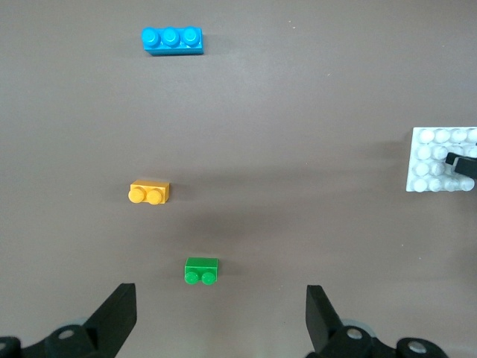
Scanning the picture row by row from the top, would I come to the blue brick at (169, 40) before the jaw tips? Yes.
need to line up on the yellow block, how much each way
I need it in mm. Approximately 145 mm to the left and 12 mm up.
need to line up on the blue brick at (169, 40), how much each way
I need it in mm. Approximately 103 mm to the left and 259 mm up.
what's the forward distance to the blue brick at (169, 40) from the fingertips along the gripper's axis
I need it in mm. The blue brick at (169, 40) is 312 mm ahead.
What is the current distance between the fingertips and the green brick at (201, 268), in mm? Close to 414 mm.
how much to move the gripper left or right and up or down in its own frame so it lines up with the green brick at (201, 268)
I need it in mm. In gripper coordinates, pointing the fingers straight at the green brick at (201, 268) calls for a shift of 66 mm to the left and 140 mm down.
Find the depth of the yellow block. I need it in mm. Roughly 511 mm.
